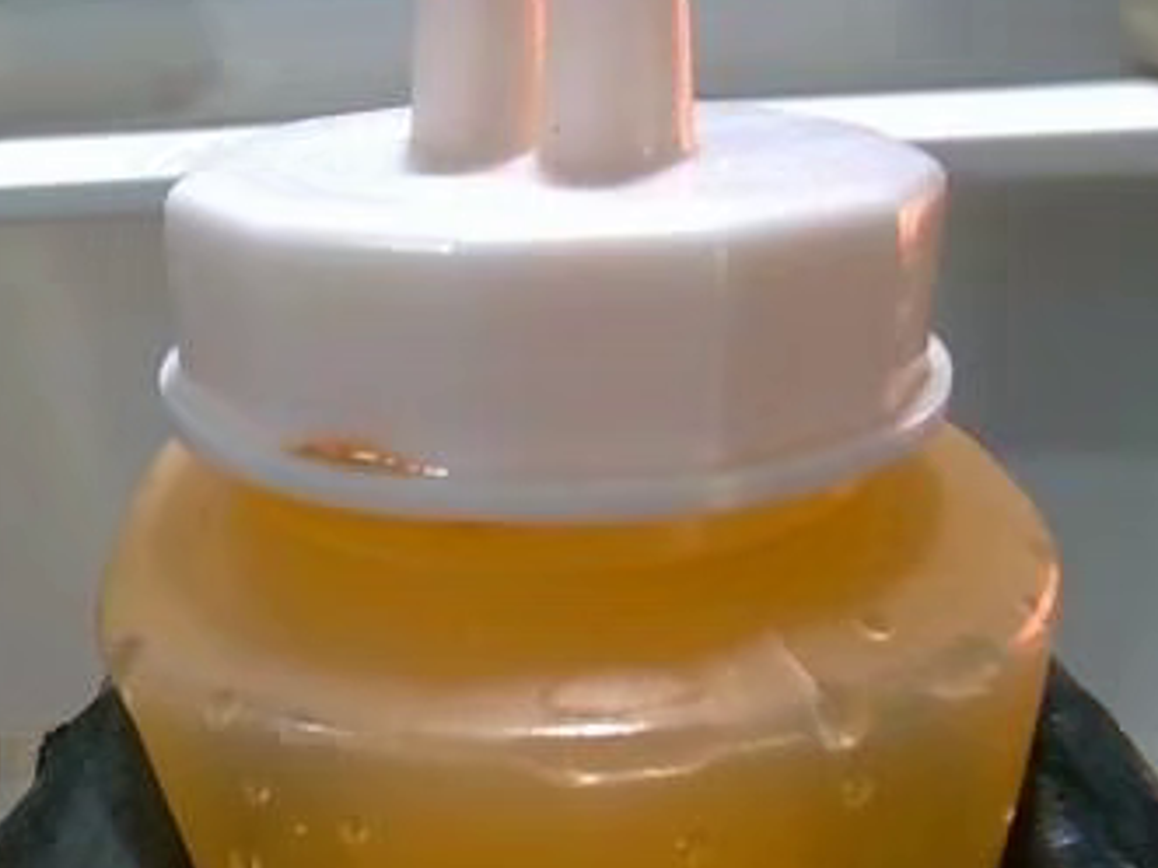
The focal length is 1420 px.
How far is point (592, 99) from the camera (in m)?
0.061
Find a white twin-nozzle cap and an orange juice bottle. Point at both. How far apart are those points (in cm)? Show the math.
White twin-nozzle cap: at (554, 292), depth: about 5.5 cm
Orange juice bottle: at (575, 617), depth: about 5.9 cm
Offset across the image: about 1.3 cm
Depth offset = 5.9 - 5.5 = 0.4 cm
Straight-line distance = sqrt(offset across the image^2 + depth offset^2) = sqrt(1.3^2 + 0.4^2) = 1.4 cm
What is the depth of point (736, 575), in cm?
6.1
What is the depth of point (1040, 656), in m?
0.064
